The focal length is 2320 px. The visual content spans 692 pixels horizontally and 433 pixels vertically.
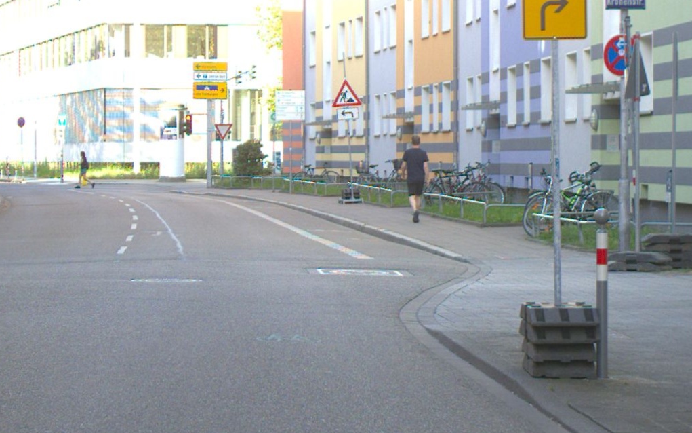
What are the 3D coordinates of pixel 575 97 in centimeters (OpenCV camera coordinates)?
(489, -253, 4995)

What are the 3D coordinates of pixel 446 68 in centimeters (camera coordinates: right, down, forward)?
(295, -432, 6841)

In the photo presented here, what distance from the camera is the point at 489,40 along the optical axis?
61.5 m

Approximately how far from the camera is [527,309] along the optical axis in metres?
23.1

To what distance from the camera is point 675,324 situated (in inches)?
823

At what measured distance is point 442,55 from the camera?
227ft

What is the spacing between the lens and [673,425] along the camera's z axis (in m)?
13.7

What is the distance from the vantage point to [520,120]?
189 ft

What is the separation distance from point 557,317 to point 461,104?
45.0 meters

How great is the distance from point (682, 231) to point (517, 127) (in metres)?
22.9

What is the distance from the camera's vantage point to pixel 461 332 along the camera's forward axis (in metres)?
20.1

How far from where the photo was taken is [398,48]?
77.9 metres

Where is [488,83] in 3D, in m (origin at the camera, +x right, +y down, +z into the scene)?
(3.77, -3.49, 61.83)

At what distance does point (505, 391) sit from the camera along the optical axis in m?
15.6
